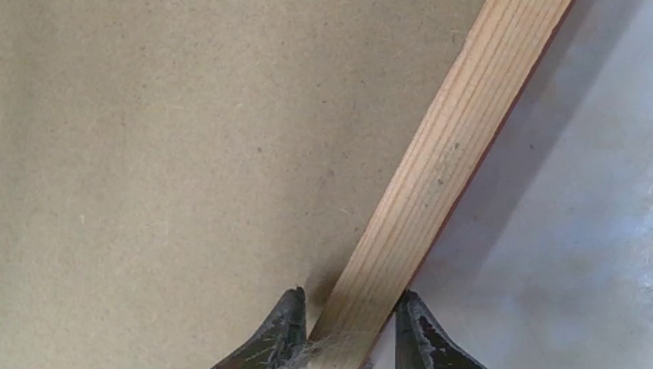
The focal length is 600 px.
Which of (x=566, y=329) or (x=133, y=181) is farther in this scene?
(x=133, y=181)

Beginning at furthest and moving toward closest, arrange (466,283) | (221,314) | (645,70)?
(221,314), (466,283), (645,70)

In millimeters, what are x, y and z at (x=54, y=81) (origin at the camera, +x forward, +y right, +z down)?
(172, -74, -28)

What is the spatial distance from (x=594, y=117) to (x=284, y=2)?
7.4 centimetres

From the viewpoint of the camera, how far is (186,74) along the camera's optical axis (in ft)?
0.508

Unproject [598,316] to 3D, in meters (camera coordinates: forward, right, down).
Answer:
(0.133, 0.063, 0.031)

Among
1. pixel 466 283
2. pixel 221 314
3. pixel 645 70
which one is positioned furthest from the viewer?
pixel 221 314

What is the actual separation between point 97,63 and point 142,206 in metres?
0.039

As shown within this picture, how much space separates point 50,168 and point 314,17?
3.65 inches

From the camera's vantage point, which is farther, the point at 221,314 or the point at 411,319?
the point at 221,314

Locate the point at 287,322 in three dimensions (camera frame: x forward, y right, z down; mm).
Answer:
(117, -7, 27)

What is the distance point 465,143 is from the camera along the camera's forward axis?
5.02 inches

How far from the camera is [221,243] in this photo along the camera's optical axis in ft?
0.529

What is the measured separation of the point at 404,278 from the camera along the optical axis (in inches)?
5.49

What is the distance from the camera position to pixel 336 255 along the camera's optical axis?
0.488 ft

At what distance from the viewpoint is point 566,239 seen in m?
0.133

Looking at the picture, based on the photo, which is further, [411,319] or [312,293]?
[312,293]

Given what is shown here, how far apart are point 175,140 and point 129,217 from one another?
0.092ft

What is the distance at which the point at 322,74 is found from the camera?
5.54 inches

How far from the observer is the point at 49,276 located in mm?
188

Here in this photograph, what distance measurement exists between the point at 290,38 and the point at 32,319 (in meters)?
0.127

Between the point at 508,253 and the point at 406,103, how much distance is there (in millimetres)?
43

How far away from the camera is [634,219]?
0.414 ft
